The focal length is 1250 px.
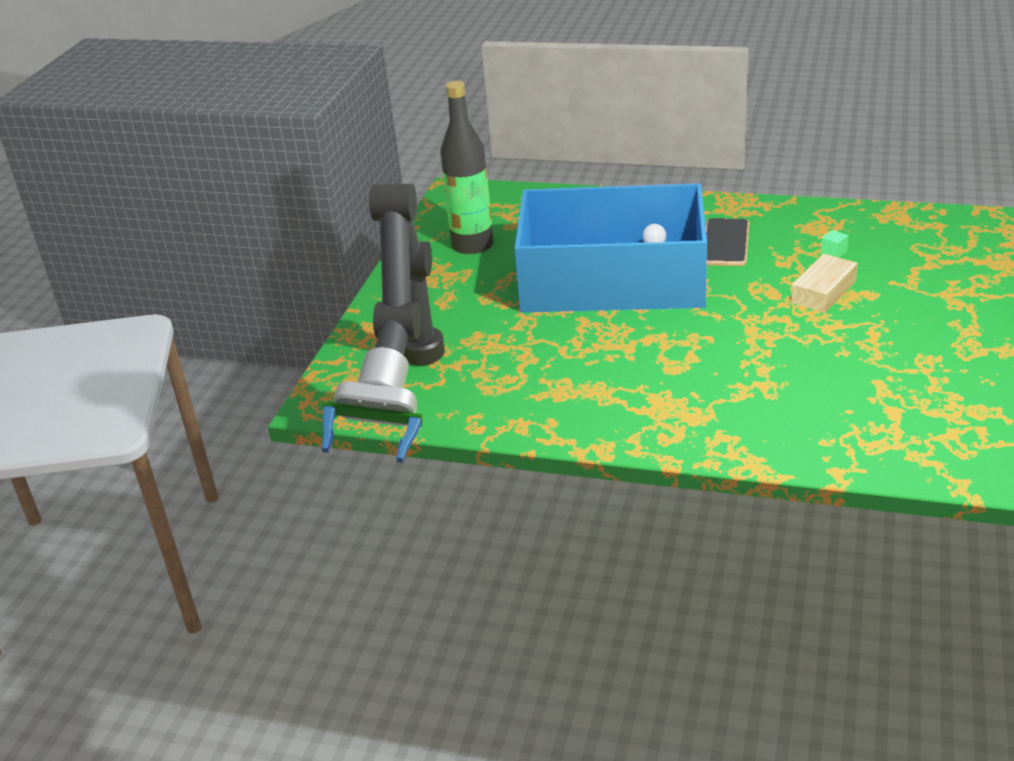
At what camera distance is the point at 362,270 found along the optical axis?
9.720 feet

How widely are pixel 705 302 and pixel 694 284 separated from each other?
0.126ft

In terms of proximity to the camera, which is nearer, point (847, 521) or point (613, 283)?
point (613, 283)

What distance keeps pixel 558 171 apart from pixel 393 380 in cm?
228.7

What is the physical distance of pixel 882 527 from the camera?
8.059 ft

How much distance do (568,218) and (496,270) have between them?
0.153 meters

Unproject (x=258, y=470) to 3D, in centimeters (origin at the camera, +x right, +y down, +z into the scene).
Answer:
(-54.9, 19.8, 275.9)

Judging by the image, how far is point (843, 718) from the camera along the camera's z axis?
2.094 m

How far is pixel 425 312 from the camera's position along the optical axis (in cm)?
189.9

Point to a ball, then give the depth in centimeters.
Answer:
(654, 234), 208.3 centimeters

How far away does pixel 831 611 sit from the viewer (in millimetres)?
2289

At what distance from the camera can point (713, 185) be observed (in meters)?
3.674

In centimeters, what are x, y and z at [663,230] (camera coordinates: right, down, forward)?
(26.3, -25.2, 209.2)

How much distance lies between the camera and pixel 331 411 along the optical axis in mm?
1641

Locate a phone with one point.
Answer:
[727, 241]

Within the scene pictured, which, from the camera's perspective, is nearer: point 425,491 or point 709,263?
point 709,263

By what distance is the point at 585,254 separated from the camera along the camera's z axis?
1.965 m

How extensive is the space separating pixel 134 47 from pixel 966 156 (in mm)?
2372

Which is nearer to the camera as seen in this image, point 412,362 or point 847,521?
point 412,362
